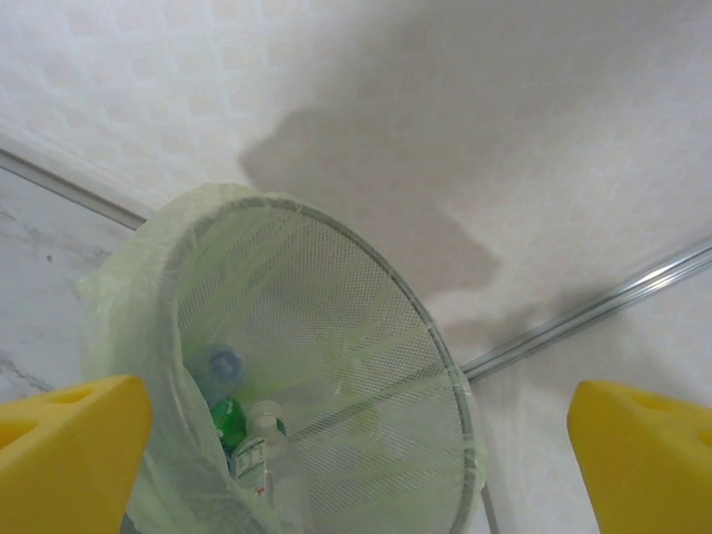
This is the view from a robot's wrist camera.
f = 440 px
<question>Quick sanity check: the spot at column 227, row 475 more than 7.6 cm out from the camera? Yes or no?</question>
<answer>Yes.</answer>
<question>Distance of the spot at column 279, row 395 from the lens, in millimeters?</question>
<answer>487 mm.</answer>
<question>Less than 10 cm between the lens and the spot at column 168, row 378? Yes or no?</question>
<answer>No.</answer>
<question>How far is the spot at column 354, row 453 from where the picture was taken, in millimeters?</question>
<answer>408 mm.</answer>
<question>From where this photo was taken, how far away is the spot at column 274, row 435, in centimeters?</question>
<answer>45.7 cm.</answer>
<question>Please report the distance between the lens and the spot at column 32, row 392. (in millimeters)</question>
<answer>395 mm.</answer>
